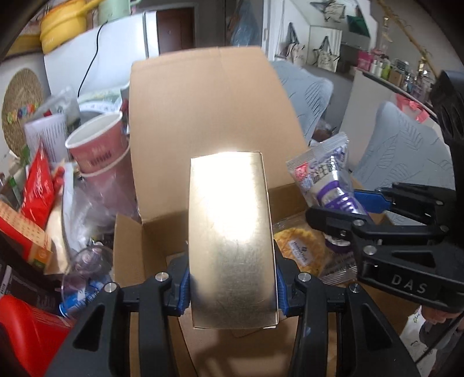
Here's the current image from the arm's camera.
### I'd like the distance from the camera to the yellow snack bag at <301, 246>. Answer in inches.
8.4in.

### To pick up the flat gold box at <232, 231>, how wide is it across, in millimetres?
43mm.

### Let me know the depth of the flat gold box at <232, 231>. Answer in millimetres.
88mm.

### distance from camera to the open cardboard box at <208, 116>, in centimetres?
20.4cm.

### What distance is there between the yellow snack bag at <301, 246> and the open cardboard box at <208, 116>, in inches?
8.0in.

